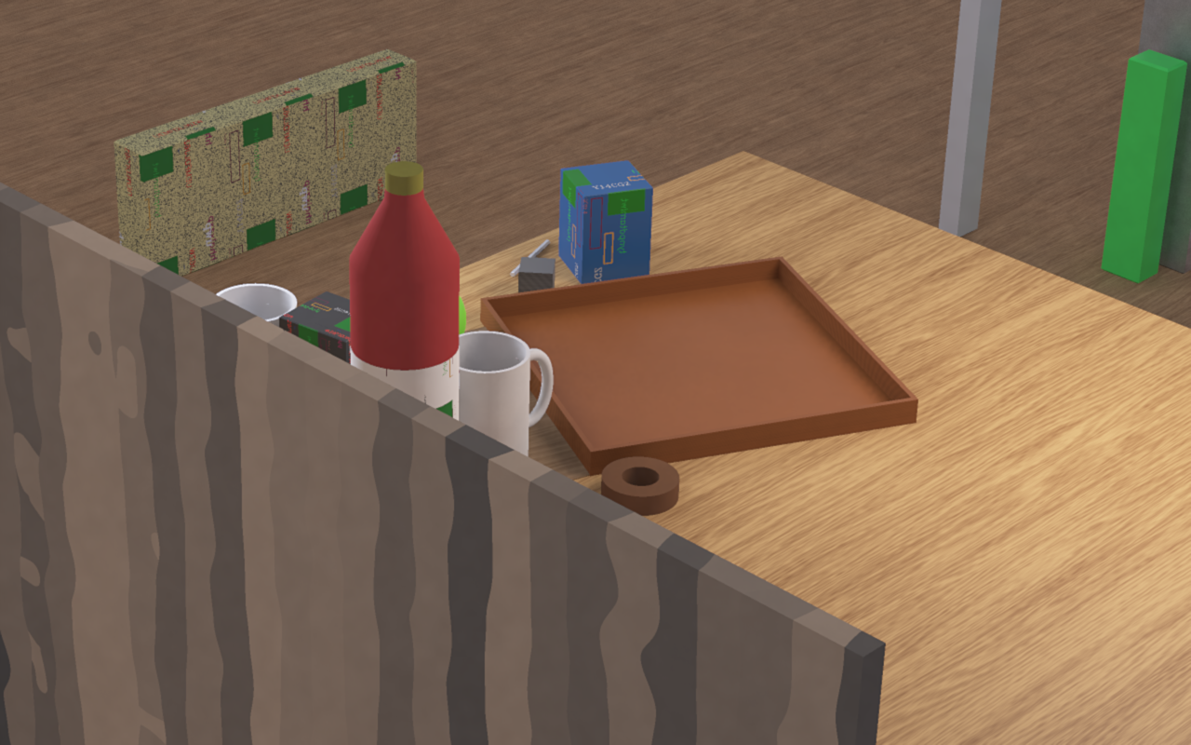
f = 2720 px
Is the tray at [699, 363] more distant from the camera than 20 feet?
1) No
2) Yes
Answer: 1) No
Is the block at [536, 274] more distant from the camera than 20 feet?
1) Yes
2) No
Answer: 2) No
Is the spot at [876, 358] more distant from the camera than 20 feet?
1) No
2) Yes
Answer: 1) No
